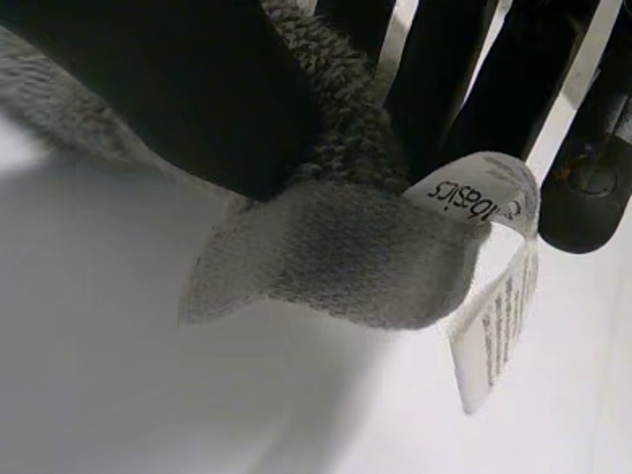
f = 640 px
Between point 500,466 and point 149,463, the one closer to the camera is point 149,463.
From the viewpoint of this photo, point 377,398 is 8in away.
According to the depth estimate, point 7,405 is 6in from the camera.
